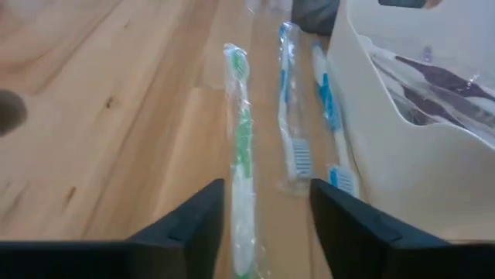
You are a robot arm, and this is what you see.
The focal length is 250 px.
Q1. Is the green-and-white wrapped toothbrush @ (240,155) less than 10 cm from where the fingers end? Write 1 for yes and 0 for no.
A1. 1

Q2. Is the white tray @ (418,139) less than 13 cm from where the fingers end? Write 1 for yes and 0 for no.
A2. 1

